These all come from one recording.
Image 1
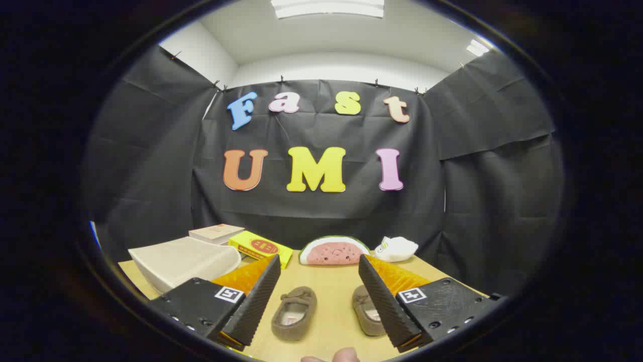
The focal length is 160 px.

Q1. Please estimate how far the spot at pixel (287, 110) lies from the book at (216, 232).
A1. 95.2cm

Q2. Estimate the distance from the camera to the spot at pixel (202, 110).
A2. 87.3cm

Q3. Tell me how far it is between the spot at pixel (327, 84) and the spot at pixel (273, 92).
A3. 42.4cm

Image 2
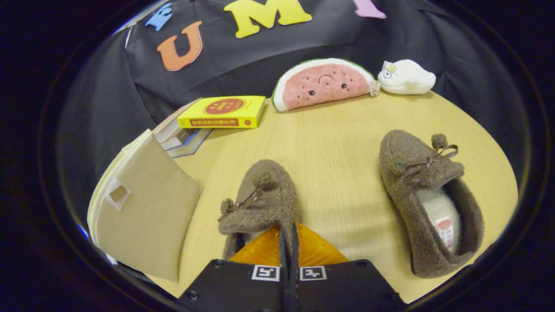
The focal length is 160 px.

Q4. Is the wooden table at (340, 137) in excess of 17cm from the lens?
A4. yes

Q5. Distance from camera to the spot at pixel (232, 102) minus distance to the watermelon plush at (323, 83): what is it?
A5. 12.2cm

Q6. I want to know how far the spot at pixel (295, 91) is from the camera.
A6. 38.3cm

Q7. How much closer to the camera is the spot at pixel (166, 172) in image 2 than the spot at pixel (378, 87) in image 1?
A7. 79.4cm

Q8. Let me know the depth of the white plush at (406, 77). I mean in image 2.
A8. 26.2cm

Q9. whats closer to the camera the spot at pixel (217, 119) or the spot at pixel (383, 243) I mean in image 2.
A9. the spot at pixel (383, 243)

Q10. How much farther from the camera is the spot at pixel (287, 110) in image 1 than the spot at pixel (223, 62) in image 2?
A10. 41.6cm

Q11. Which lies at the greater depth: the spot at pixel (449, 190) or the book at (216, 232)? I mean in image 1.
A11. the spot at pixel (449, 190)

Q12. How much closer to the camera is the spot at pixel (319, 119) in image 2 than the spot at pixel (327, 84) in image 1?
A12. 64.8cm

